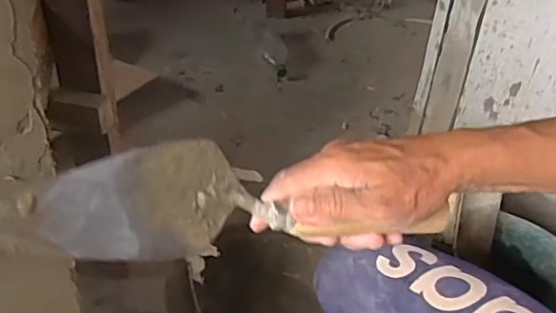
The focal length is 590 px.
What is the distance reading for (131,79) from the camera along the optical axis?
4.502 feet

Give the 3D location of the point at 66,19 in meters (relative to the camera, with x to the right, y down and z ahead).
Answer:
(-0.254, -0.164, 0.704)

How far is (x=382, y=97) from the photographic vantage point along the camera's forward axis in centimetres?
148.5

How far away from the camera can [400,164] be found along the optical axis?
15.04 inches

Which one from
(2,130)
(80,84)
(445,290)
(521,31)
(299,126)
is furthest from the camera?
(299,126)

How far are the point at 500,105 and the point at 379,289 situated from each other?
624mm

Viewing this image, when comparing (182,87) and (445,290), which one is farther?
(182,87)

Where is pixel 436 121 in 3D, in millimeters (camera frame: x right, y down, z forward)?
(318, -70, 1178)

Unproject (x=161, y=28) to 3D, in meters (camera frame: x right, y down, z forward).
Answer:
(-0.337, -0.371, 1.695)

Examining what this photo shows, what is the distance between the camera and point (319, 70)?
1.550m

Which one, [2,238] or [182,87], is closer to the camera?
[2,238]

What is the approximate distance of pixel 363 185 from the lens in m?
0.382

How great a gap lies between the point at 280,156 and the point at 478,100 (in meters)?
0.425

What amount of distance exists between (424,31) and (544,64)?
92.4 cm

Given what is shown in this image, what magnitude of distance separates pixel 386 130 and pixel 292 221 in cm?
99.7

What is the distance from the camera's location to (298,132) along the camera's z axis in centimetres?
133.4

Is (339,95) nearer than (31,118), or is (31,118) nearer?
(31,118)

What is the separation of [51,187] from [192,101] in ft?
3.504

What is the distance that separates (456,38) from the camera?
43.48 inches

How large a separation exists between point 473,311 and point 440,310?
0.028 meters

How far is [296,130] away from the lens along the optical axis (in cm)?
133.9

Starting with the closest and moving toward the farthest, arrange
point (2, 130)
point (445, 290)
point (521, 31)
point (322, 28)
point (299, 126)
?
point (2, 130) < point (445, 290) < point (521, 31) < point (299, 126) < point (322, 28)

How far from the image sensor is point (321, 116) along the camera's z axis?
4.524ft
